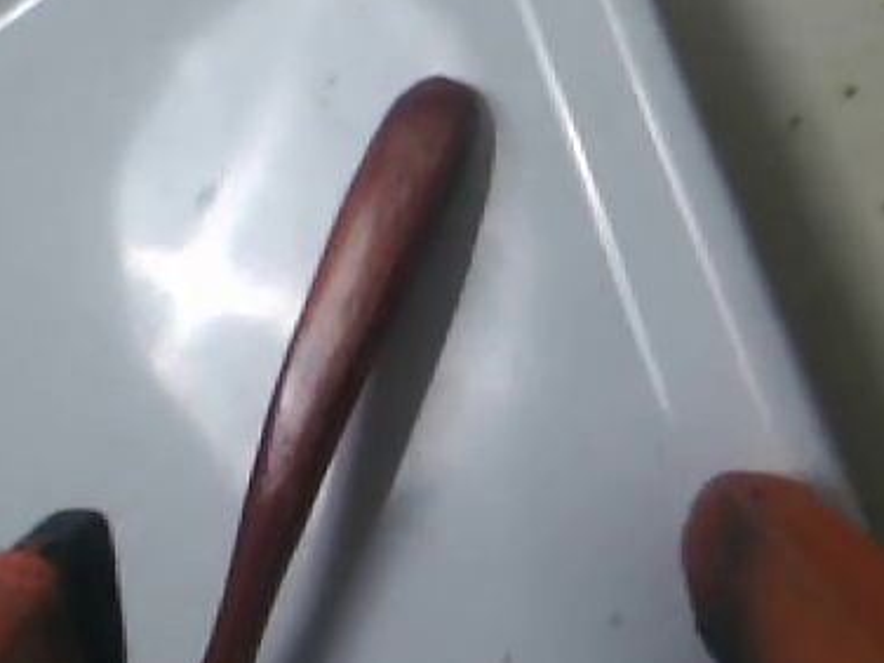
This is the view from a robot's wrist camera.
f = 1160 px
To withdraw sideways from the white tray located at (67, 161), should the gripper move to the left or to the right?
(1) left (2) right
2
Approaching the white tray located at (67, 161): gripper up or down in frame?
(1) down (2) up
2
